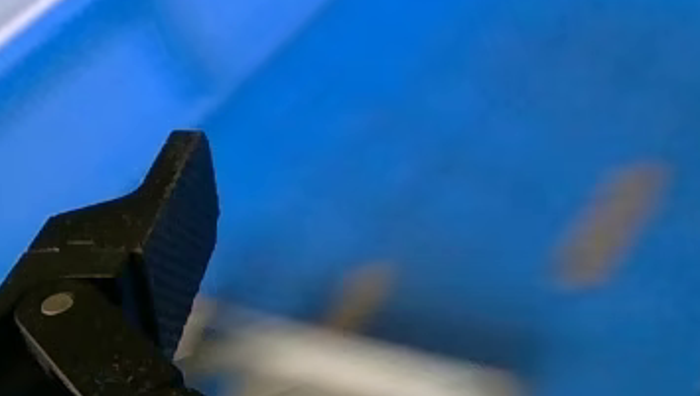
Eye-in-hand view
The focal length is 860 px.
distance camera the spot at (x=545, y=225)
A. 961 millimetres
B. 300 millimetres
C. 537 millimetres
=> B.
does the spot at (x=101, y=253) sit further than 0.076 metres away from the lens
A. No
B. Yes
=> B.
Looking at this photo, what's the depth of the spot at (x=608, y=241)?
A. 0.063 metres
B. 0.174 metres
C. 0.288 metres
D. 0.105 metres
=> C.
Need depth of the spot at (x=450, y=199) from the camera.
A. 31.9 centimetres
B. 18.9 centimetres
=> A.
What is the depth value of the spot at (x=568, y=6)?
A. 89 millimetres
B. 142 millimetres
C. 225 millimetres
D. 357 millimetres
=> D.
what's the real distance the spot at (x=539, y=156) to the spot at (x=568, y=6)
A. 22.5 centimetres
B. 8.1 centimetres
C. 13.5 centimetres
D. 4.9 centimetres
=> B.
